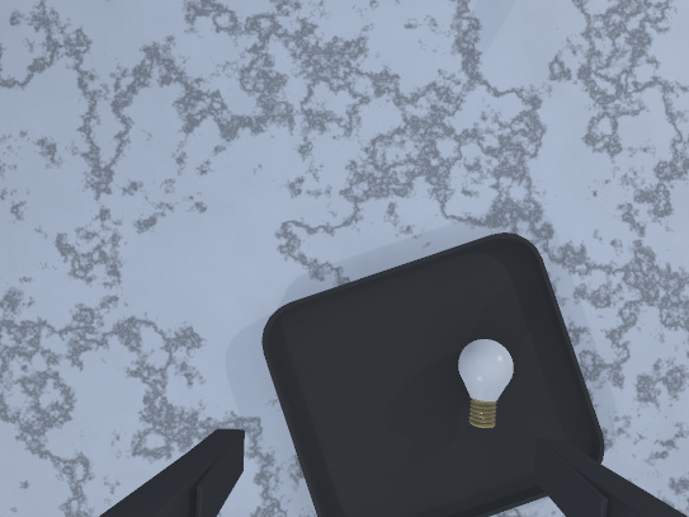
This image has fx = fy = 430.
What distance separates point (55,309) from the camera in mm? A rough figure will do. Answer: Roughly 216 mm.
Let me know the depth of the tray at (413,400). Use mm. A rough figure will do. Answer: Roughly 206 mm.
How far off is point (0,34) from whoever took this picture in mm? A rough figure will do. Answer: Roughly 223 mm.
At what distance from the camera does the bulb at (485,377) appear in mm? A rough figure will do. Answer: Roughly 183 mm.
Work out how far point (442,290) is from the camera's viewpoint. Use mm. A rough figure will do. Answer: Roughly 208 mm.
